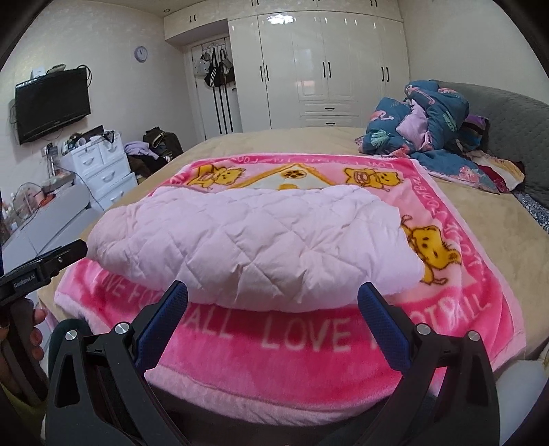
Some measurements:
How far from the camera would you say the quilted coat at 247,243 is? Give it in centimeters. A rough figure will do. 27 centimeters
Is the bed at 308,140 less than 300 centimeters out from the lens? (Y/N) Y
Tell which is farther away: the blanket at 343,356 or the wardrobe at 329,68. The wardrobe
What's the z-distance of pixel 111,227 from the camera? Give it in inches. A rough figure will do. 12 inches
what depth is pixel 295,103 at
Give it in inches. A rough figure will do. 95 inches
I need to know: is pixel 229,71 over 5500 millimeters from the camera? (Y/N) N
